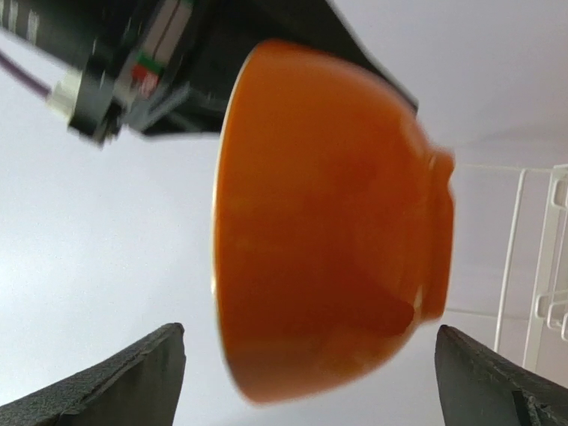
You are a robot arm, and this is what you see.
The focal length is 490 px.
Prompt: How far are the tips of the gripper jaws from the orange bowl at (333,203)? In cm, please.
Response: roughly 4.6 centimetres

